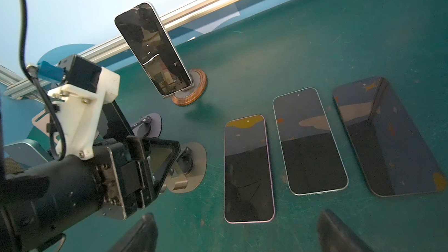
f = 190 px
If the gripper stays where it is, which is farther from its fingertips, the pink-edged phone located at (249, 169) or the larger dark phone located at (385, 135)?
larger dark phone
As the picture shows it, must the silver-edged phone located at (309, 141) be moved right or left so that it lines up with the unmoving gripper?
left
